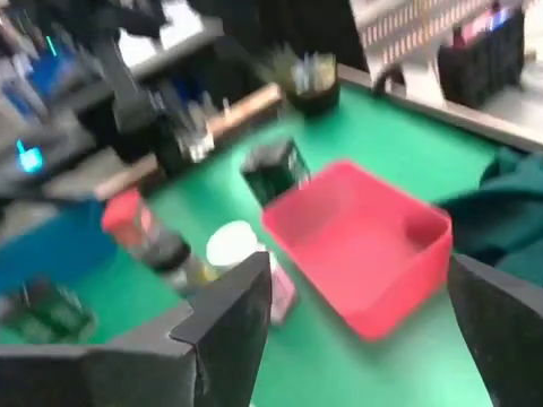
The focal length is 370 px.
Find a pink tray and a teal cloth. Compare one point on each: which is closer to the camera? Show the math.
Pink tray: pixel (365, 239), depth ≈ 42.7 cm
Teal cloth: pixel (511, 216), depth ≈ 30.8 cm
Compare the depths: 30.8 < 42.7
Closer: teal cloth
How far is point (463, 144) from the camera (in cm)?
49.2
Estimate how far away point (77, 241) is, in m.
0.559
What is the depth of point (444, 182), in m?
0.452
